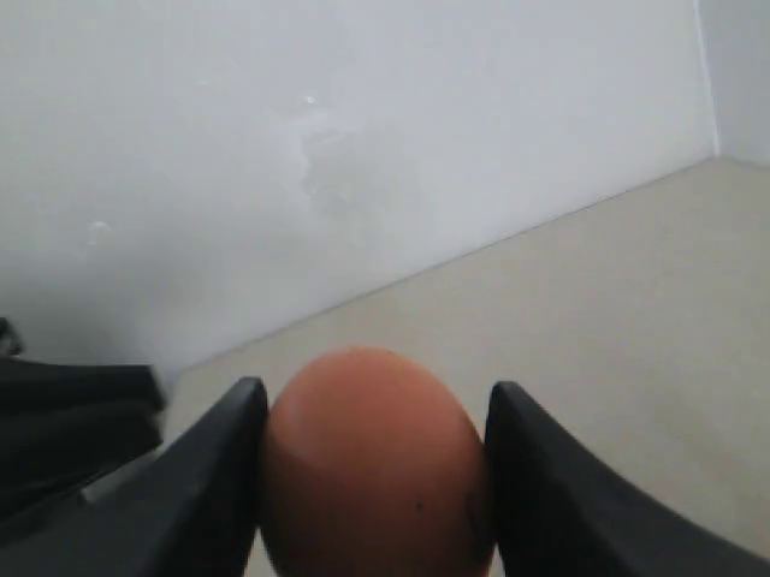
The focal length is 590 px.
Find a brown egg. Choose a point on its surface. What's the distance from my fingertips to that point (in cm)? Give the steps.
Where the fingertips would meet: pixel (380, 420), depth ≈ 12.0 cm
Brown egg: pixel (375, 477), depth ≈ 9.1 cm
Ahead = object depth − fingertip depth = 9.1 − 12.0 = -2.9 cm
Right of the fingertips ≈ -0.1 cm
Down from the fingertips ≈ 0.1 cm
Total distance = √(ahead² + right² + down²) = √((-2.9)² + (-0.1)² + 0.1²) = 2.9 cm
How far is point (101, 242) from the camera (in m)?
0.60
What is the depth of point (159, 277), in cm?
63.1
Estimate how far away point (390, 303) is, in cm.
65.7
